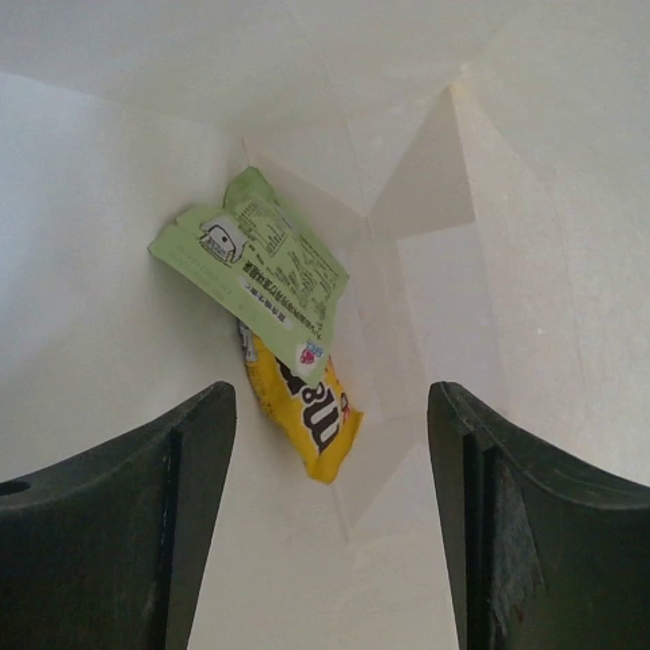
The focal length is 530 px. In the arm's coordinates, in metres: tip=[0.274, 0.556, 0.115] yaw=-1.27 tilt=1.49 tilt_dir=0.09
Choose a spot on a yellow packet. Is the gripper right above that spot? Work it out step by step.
Yellow packet: pixel (320, 420)
Spot straight below the gripper: (90, 424)
Gap right in the image ~ 0.127 m
Gap up in the image ~ 0.035 m
Image right, in the arm's axes = (cos(yaw), sin(yaw)) = (cos(-1.27), sin(-1.27)) = (0.296, -0.955)
Image up, in the arm's axes = (-sin(yaw), cos(yaw)) = (0.955, 0.296)
Move = gap right * image right + gap up * image up = 0.127 * (0.296, -0.955) + 0.035 * (0.955, 0.296) = (0.071, -0.111) m
Goal = tip + move = (0.274, 0.556) + (0.071, -0.111) = (0.345, 0.445) m
Length of the move = sqrt(0.071**2 + (-0.111)**2) = 0.132 m
Lined up (within 0.02 m)? 0.132 >= 0.02, so no
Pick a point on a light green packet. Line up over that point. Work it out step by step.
Light green packet: pixel (249, 253)
Spot straight below the gripper: (90, 424)
Gap right in the image ~ 0.044 m
Gap up in the image ~ 0.090 m
Image right, in the arm's axes = (cos(yaw), sin(yaw)) = (cos(-1.27), sin(-1.27)) = (0.296, -0.955)
Image up, in the arm's axes = (-sin(yaw), cos(yaw)) = (0.955, 0.296)
Move = gap right * image right + gap up * image up = 0.044 * (0.296, -0.955) + 0.090 * (0.955, 0.296) = (0.099, -0.015) m
Goal = tip + move = (0.274, 0.556) + (0.099, -0.015) = (0.373, 0.541) m
Length of the move = sqrt(0.099**2 + (-0.015)**2) = 0.100 m
Lined up before moving (within 0.02 m)? 0.100 >= 0.02, so no
